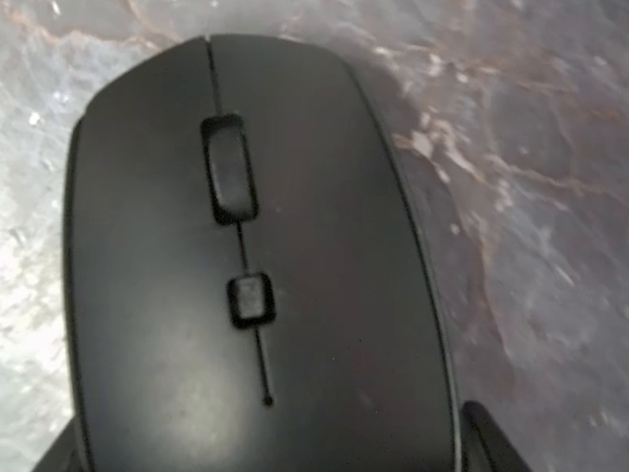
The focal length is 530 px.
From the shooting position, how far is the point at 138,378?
0.08 m

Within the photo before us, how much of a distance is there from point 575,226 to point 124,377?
0.09m

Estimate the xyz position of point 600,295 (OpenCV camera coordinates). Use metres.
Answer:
(0.059, 0.010, 0.119)

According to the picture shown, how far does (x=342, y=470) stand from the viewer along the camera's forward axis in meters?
0.08

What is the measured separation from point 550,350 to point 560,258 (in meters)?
0.02

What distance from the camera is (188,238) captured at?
82 millimetres

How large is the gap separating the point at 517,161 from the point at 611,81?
26 millimetres

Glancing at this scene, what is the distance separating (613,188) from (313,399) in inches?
3.14

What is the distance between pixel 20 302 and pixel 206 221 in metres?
0.05

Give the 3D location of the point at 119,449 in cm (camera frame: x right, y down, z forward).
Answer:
(-2.8, 2.7, 7.8)

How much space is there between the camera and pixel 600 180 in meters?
0.12

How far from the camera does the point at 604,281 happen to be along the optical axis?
11.9cm

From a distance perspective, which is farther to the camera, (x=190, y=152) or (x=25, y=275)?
(x=25, y=275)

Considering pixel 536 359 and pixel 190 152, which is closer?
pixel 190 152

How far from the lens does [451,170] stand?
4.46 inches

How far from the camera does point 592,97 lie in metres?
0.12

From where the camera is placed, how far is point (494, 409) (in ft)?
0.39

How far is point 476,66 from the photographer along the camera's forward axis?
0.11 metres

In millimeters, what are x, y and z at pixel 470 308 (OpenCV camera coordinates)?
(32, 13, 117)
